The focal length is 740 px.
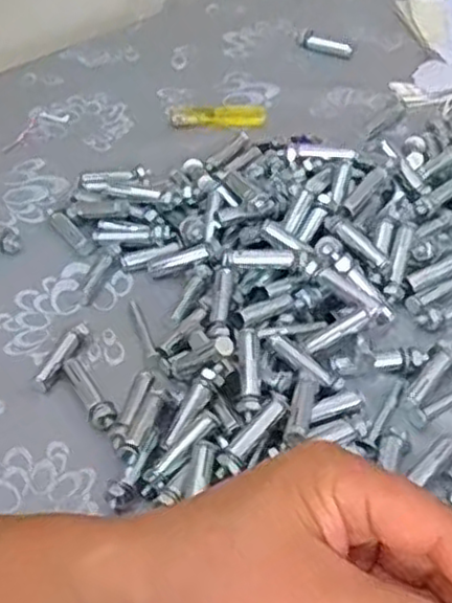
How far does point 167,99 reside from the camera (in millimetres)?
648

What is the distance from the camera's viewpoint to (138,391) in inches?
16.54

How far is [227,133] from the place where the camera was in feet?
1.99

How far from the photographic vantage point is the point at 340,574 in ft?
0.80

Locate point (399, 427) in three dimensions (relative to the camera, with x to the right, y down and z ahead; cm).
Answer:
(9.3, 7.0, 42.0)

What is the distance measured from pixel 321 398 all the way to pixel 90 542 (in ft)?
0.62

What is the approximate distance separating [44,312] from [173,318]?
8.6 cm

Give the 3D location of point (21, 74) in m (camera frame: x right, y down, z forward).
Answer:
(-0.188, -0.205, 0.665)

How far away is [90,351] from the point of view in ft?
1.46

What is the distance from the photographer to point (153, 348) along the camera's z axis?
448mm

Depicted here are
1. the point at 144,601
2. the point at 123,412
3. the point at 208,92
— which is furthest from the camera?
the point at 208,92

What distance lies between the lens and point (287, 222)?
1.664 ft

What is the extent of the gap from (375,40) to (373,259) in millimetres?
315

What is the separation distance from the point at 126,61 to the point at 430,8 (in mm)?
290

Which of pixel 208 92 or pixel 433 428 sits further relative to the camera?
pixel 208 92

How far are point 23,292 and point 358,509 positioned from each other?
29.8 centimetres

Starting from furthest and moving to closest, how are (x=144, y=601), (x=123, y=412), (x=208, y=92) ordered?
(x=208, y=92) → (x=123, y=412) → (x=144, y=601)

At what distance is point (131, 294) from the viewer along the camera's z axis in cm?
48.5

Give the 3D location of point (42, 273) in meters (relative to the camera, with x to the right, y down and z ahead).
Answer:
(-0.126, -0.019, 0.492)

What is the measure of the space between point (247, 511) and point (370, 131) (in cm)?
43.7

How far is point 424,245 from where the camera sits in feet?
1.63

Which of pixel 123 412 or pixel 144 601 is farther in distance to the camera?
pixel 123 412
